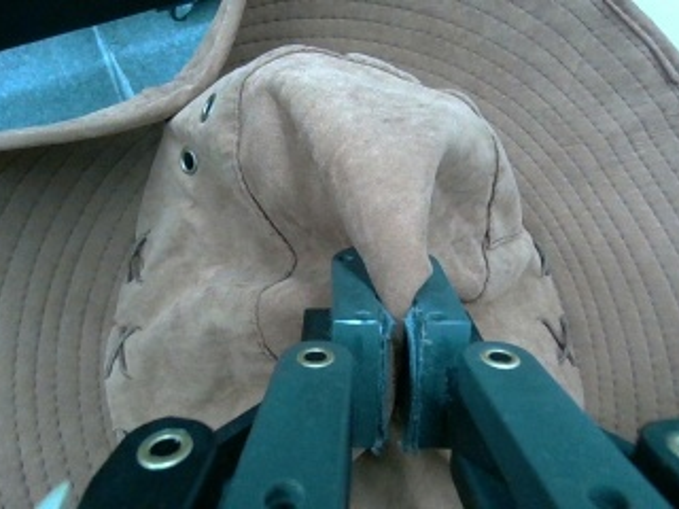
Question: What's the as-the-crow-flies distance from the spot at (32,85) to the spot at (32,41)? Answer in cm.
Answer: Somewhere around 12.4cm.

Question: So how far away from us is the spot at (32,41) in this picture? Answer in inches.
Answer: Estimated at 48.8in.

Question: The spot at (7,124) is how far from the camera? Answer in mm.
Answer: It's roughly 1247mm from the lens.

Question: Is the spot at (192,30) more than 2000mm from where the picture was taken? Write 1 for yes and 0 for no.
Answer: 0

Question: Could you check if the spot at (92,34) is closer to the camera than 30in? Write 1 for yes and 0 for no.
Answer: 0

